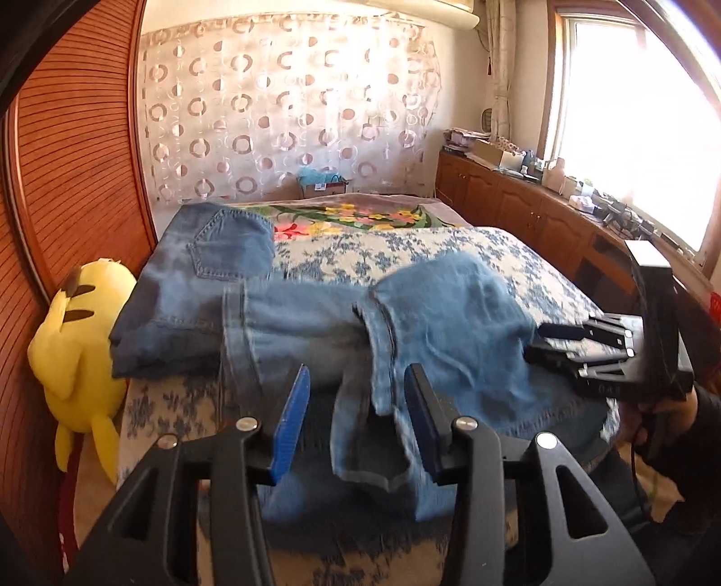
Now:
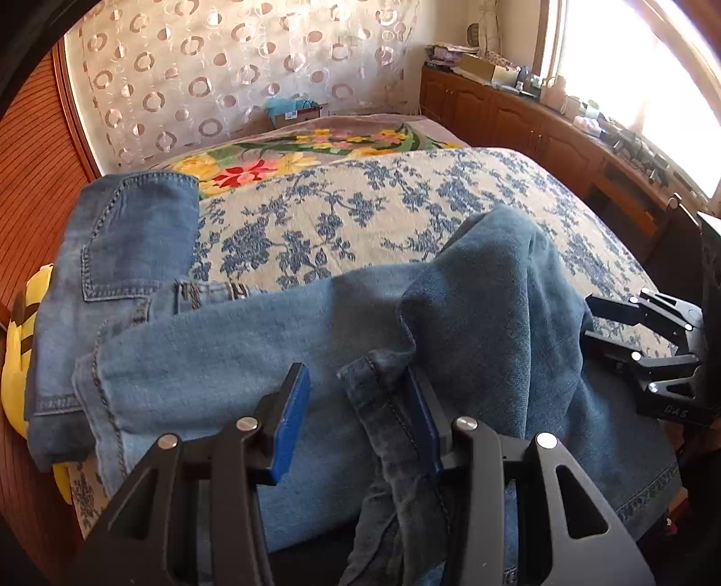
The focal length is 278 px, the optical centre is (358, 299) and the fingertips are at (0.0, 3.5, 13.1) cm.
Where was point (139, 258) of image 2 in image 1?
[241, 259]
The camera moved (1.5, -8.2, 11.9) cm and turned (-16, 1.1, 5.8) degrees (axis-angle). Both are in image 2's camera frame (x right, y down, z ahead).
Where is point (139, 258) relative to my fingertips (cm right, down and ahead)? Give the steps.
Match in image 1: (241, 259)
Lens distortion: too large to triangulate
Estimated depth ≈ 16.2 cm
Right of the camera ≈ -16.7 cm
Down from the camera ≈ -3.2 cm
From the fingertips = (right, down, depth) - fingertips = (-16.7, -3.2, 16.2) - (0.0, 3.5, 13.1) = (-16.7, -6.7, 3.1) cm
Is that point where the fingertips would close? no
